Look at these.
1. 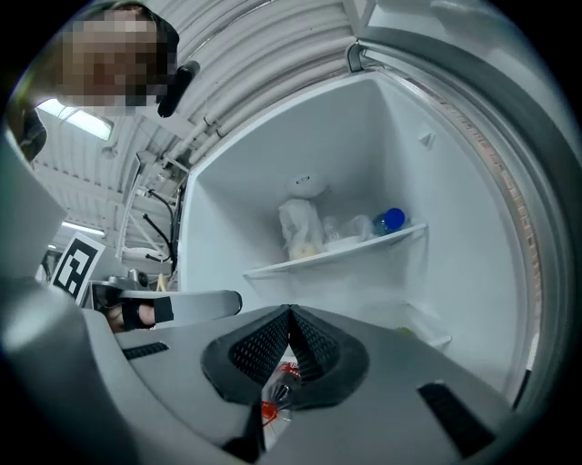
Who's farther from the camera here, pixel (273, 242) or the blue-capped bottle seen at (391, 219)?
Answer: pixel (273, 242)
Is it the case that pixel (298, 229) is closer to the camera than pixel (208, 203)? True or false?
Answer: false
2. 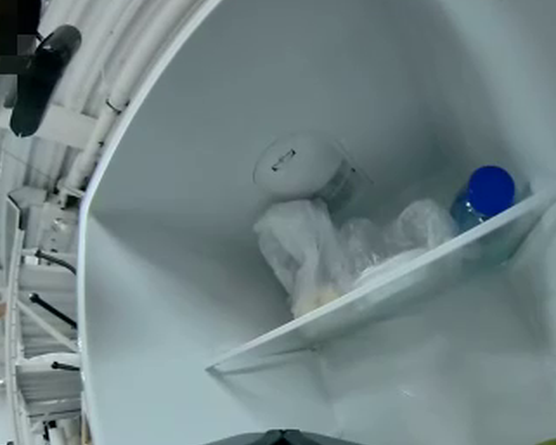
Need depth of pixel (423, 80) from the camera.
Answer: approximately 28.9 centimetres
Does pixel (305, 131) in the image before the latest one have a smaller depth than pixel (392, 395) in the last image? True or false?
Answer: true
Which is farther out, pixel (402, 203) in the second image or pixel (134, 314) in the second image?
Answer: pixel (402, 203) in the second image
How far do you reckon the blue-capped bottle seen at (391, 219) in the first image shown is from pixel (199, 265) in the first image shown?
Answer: approximately 39.2 centimetres
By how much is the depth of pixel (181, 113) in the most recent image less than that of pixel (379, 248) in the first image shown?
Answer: 17.2 centimetres
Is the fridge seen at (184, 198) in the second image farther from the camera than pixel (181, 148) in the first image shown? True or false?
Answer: false
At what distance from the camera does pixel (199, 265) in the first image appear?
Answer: approximately 23.7 centimetres
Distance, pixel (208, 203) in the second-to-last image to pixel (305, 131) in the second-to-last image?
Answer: approximately 26.5 centimetres
